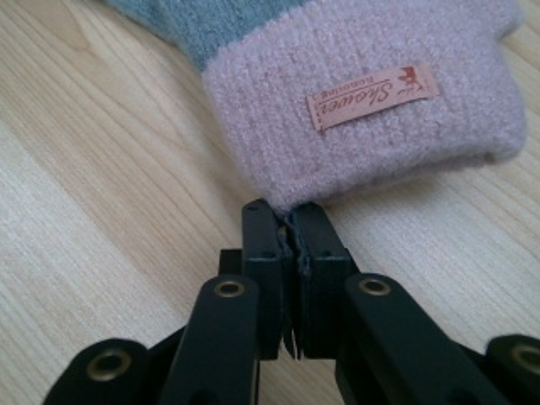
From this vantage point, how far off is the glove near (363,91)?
About 0.097 m
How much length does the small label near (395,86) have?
About 0.032 m
